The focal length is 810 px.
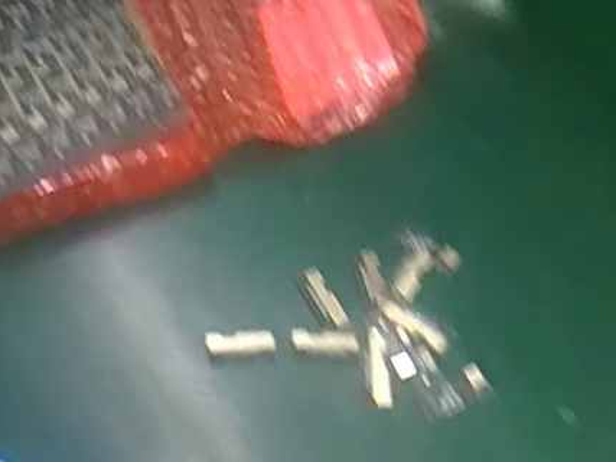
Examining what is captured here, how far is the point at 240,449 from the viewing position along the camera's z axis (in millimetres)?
281

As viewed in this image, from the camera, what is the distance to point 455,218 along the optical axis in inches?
12.74

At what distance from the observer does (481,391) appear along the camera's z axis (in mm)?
289

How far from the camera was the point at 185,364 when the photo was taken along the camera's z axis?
29.8 centimetres

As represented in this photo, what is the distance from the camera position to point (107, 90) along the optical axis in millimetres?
330

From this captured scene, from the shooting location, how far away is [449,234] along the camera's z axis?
12.61 inches

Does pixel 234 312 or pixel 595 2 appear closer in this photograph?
pixel 234 312

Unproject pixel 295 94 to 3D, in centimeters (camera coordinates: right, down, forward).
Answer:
(-0.6, -5.9, 35.1)

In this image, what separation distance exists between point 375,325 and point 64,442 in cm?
11.9

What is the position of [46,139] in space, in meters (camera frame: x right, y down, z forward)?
(-0.104, -0.036, 0.320)

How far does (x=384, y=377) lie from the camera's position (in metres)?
0.289

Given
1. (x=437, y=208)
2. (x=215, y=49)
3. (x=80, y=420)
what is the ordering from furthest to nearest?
(x=215, y=49) > (x=437, y=208) > (x=80, y=420)

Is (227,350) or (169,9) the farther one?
(169,9)

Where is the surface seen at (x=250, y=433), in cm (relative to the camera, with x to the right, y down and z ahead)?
(-2.0, 7.1, 28.4)

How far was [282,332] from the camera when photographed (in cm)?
30.1

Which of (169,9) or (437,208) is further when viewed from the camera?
(169,9)

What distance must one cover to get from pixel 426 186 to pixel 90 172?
0.438ft

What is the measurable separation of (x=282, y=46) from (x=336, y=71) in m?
0.034

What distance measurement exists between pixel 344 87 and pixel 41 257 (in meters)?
0.144

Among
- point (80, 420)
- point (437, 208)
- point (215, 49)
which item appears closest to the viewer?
point (80, 420)

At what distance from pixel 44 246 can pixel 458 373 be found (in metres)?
0.170

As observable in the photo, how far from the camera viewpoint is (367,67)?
343mm

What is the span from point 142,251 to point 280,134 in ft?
0.246
